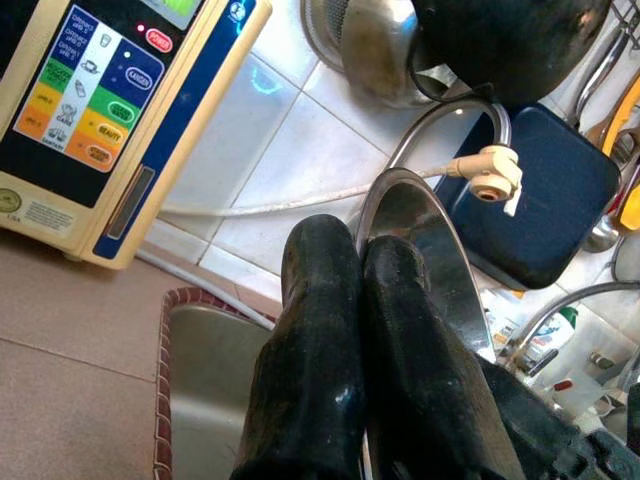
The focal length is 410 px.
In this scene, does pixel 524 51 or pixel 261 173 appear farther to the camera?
pixel 261 173

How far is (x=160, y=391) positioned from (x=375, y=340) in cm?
26.3

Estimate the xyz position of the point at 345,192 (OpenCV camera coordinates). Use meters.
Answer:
(0.032, -0.070, 0.559)

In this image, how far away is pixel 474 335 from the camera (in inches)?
8.78

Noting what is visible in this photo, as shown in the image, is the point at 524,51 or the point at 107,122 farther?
the point at 524,51

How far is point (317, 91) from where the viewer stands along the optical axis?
0.521 meters

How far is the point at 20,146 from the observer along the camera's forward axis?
0.286m

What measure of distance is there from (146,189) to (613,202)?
742 millimetres

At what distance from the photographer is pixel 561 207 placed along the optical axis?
620 mm

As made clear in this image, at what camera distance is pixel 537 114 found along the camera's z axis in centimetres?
57.5

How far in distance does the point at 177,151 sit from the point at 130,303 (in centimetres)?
14.2

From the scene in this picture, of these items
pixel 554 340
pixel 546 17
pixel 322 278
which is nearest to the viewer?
pixel 322 278

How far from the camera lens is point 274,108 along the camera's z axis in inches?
19.98

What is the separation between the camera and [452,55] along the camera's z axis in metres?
0.467

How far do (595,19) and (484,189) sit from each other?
229 millimetres

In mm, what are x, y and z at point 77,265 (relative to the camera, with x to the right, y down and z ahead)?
(-220, 20, 360)

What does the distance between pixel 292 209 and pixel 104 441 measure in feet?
1.250

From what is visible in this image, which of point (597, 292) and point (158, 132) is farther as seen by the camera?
point (597, 292)

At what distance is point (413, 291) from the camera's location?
0.247ft

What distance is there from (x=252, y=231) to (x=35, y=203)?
275 millimetres

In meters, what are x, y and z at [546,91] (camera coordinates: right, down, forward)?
(0.280, -0.190, 0.498)

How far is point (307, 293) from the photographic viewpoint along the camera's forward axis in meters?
0.071

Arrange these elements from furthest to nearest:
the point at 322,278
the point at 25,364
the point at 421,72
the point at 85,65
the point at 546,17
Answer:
the point at 421,72
the point at 546,17
the point at 85,65
the point at 25,364
the point at 322,278
